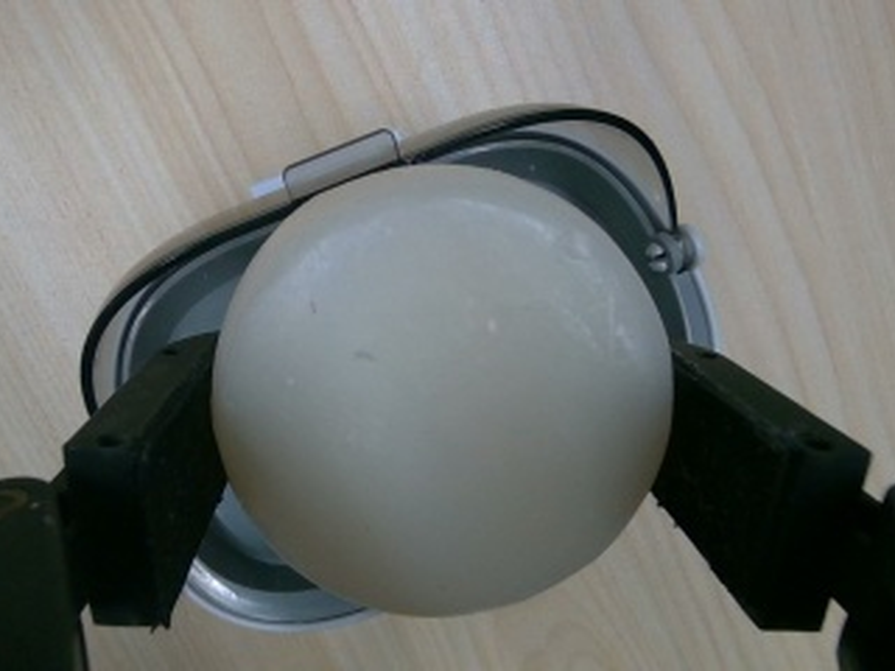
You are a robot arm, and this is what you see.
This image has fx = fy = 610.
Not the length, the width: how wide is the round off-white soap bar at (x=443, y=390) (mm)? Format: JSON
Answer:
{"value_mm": 61}
